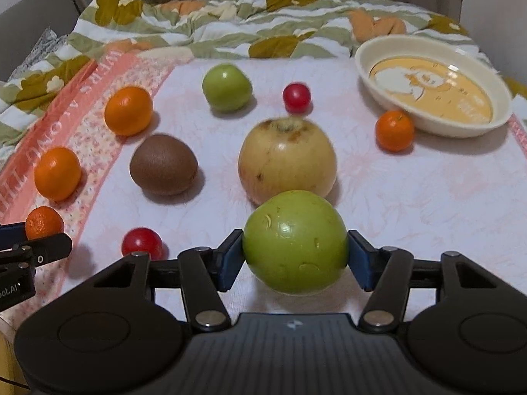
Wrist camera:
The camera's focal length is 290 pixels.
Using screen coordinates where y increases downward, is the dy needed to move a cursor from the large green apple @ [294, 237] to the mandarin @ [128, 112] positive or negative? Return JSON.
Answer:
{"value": "negative"}
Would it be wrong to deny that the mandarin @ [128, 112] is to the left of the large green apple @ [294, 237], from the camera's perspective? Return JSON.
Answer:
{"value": "yes"}
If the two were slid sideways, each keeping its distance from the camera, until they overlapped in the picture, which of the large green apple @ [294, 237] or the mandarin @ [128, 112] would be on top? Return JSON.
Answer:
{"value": "the large green apple"}
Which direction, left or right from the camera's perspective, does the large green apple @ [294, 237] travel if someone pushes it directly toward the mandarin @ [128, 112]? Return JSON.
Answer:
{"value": "left"}
